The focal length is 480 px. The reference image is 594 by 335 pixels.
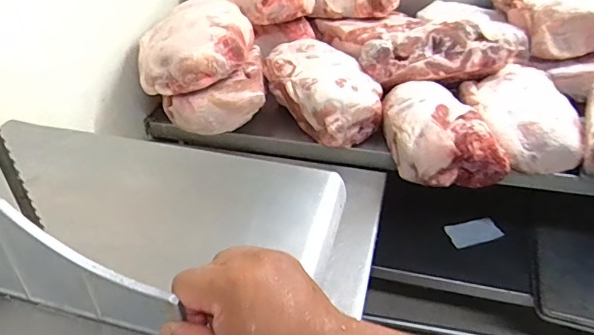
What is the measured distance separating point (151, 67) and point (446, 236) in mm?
1015

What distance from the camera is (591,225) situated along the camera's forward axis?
133.7 centimetres

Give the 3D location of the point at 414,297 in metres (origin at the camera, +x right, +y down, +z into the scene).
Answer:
(0.442, 0.491, 1.806)

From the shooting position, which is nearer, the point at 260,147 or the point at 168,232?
the point at 168,232

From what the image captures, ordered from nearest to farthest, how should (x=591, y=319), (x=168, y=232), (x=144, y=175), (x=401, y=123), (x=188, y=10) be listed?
1. (x=168, y=232)
2. (x=144, y=175)
3. (x=401, y=123)
4. (x=188, y=10)
5. (x=591, y=319)

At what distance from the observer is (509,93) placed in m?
1.073

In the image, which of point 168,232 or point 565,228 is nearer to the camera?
point 168,232

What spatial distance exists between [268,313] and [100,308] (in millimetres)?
133

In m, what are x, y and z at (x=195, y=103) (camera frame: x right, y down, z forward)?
(-0.218, -0.137, 1.028)

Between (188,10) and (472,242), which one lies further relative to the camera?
(472,242)

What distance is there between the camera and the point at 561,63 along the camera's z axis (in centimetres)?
123.6

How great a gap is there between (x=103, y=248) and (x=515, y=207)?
52.75 inches

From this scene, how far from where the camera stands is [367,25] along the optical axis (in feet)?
4.333

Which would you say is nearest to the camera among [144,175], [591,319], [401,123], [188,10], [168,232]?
[168,232]

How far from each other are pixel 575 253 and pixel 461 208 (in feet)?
1.192

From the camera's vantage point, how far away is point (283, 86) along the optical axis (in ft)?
3.646

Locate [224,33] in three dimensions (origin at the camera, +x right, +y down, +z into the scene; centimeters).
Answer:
(-15.5, -28.7, 102.1)

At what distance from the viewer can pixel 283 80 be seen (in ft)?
3.656

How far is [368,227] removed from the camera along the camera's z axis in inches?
37.00

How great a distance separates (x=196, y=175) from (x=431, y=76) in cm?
78.9

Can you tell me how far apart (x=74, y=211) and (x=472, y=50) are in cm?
96.6

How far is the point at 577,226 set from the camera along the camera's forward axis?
1363mm

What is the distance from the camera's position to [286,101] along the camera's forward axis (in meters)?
1.121
